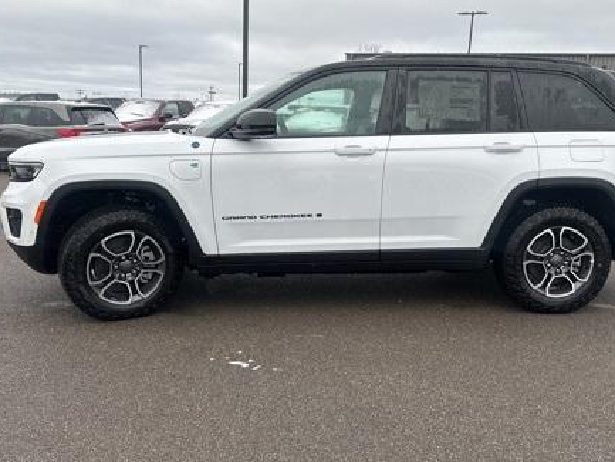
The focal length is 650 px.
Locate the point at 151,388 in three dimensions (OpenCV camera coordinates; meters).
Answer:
(-0.87, 0.88, 3.64)

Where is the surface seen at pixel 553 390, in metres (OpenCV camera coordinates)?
(1.37, 0.89, 3.59)

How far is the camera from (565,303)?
4902mm

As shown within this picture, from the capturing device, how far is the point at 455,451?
2.96 m

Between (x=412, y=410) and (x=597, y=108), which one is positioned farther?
(x=597, y=108)

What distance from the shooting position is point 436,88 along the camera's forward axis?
15.7ft

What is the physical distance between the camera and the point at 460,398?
3.49 meters

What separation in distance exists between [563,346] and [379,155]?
1778mm

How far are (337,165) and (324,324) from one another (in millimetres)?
1138

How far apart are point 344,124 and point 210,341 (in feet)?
5.83

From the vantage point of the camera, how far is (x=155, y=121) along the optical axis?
18294 mm

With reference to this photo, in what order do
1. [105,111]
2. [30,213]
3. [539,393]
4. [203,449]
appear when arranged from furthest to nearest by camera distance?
[105,111] → [30,213] → [539,393] → [203,449]

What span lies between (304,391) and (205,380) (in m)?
0.59

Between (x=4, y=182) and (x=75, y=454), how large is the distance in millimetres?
12053

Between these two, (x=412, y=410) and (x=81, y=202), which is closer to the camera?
(x=412, y=410)

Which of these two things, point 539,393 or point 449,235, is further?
point 449,235

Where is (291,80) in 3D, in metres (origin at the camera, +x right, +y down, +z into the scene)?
(-0.11, -1.08, 4.73)

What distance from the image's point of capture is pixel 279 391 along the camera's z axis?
359 centimetres

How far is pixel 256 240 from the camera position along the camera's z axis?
15.3 ft

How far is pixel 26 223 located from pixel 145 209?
81cm

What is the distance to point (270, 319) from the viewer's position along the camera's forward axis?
15.8ft

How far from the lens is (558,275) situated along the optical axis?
4.94 metres

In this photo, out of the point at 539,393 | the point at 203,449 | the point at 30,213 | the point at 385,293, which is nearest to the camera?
the point at 203,449
